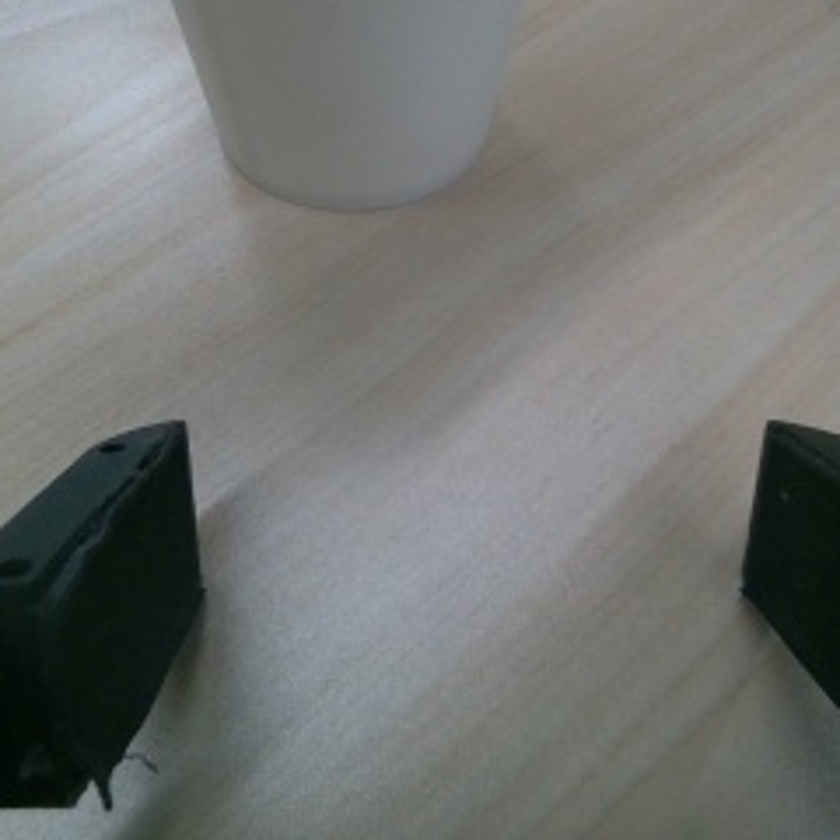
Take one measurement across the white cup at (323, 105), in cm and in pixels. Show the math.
Real size: about 5.1 cm
Endpoints: (211, 105), (495, 105)
Size in the image = 495 - 211 = 284 px
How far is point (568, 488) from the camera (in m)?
0.121
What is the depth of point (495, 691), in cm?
10.5
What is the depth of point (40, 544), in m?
0.067
